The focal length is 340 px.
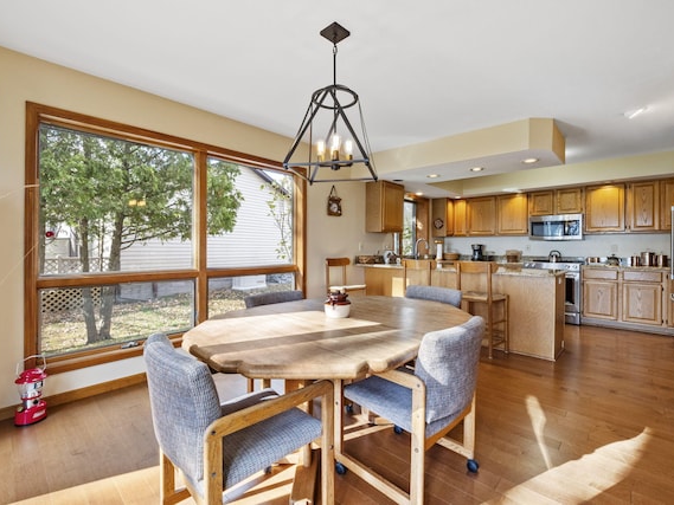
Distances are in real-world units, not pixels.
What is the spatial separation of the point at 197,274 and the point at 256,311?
1.32m

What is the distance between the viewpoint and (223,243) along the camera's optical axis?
11.7ft

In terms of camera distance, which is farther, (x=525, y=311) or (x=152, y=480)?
(x=525, y=311)

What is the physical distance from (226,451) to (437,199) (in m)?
6.24

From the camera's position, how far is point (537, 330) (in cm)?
351

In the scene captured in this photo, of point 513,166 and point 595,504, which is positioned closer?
point 595,504

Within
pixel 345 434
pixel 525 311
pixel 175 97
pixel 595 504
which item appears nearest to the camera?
pixel 595 504

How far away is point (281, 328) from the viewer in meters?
1.82

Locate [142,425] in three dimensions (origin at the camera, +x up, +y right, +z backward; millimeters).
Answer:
(-1159, -1297, -2304)

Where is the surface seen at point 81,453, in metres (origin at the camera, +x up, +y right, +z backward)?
(-1.16, -1.47, -1.99)

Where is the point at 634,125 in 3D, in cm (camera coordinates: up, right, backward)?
(131, 308, -336)

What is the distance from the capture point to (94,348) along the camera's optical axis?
2.83 metres

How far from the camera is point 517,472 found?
68.0 inches

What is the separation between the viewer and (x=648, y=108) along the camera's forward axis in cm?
295

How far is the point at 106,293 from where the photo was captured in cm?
285

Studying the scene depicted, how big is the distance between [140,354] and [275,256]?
1.69 m

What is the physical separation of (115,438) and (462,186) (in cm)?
595

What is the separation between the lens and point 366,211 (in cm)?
513

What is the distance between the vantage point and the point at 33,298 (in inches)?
97.5

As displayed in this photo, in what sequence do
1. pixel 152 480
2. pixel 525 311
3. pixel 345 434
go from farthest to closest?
pixel 525 311 > pixel 345 434 > pixel 152 480

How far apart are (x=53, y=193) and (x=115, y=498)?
7.15 ft

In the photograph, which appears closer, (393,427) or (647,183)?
(393,427)

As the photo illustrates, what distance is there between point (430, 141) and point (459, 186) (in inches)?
93.9
